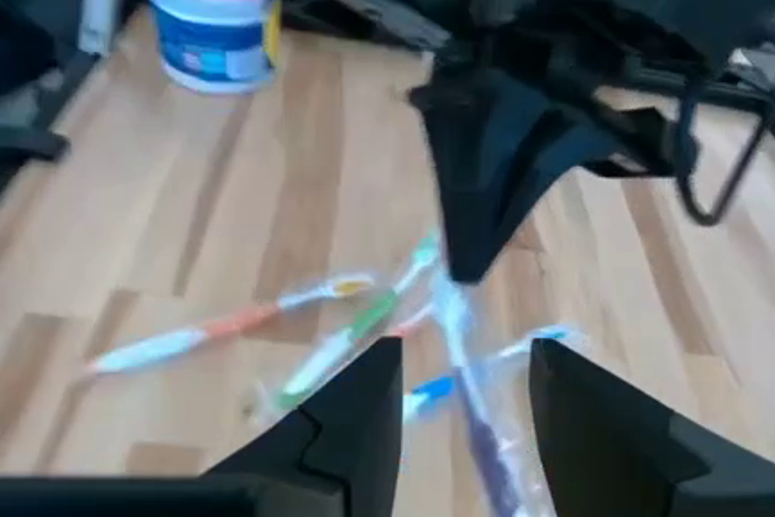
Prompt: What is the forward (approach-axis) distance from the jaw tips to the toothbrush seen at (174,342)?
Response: 22.0 centimetres

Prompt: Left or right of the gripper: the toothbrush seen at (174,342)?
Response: Left

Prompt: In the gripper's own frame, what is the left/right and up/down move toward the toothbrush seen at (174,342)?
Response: Left 15.7 centimetres, then down 11.6 centimetres

